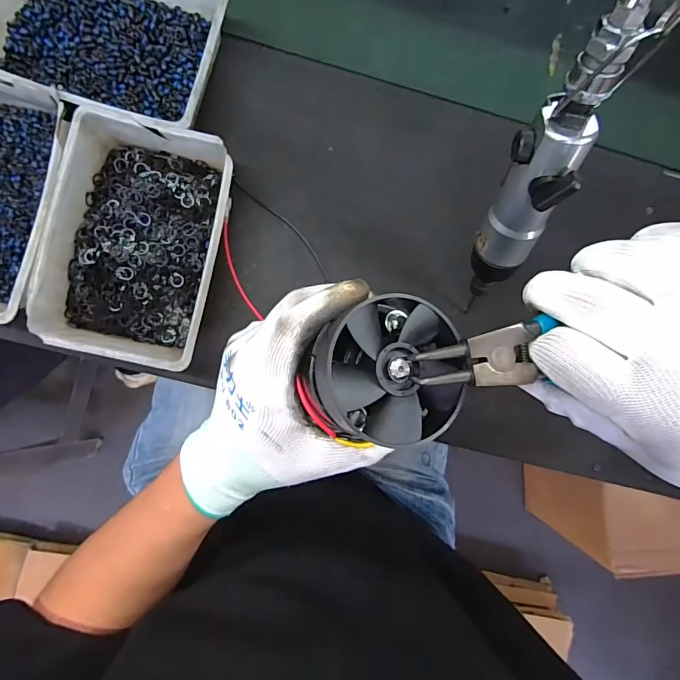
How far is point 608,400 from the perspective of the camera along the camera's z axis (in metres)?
0.167

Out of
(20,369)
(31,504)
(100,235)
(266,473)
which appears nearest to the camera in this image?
(266,473)

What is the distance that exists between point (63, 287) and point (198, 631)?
29.9cm

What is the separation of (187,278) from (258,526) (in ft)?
0.793

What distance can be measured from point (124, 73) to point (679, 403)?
492mm

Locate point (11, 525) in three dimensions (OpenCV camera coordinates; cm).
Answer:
(-86.6, 47.7, 114.1)

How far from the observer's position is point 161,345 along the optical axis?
396mm

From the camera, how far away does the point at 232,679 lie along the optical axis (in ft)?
0.995

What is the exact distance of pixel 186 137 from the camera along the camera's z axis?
350 millimetres

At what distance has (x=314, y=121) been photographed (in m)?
0.413

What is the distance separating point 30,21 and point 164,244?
25.2 centimetres

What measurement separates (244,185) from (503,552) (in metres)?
1.283

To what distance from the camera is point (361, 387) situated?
0.634 ft

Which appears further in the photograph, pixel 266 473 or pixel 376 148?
pixel 376 148

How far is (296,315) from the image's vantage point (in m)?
0.215

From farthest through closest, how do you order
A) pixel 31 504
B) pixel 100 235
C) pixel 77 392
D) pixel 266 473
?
1. pixel 31 504
2. pixel 77 392
3. pixel 100 235
4. pixel 266 473

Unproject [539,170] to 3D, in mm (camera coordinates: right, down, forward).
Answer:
(124, -107, 255)

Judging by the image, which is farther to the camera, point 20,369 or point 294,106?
point 20,369

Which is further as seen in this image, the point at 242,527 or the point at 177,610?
the point at 242,527

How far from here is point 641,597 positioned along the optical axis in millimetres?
1188

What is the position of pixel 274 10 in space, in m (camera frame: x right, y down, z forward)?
(-0.069, -0.345, 0.407)

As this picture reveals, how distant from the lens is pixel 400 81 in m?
0.416

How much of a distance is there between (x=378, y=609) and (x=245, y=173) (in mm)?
395
